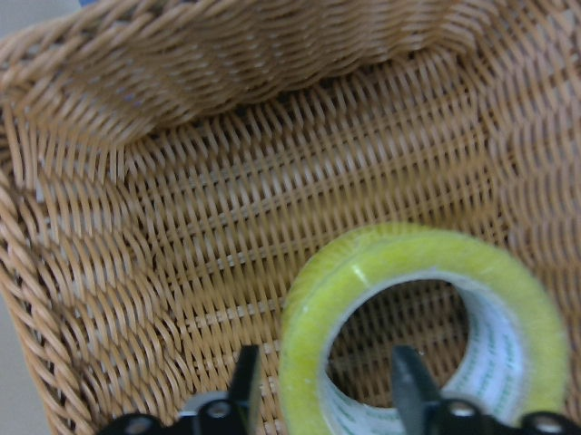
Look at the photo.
lateral correction for the tape near 418,248 - right
the tape near 418,248 forward separation from fingertips along the gripper's axis - 0.5 cm
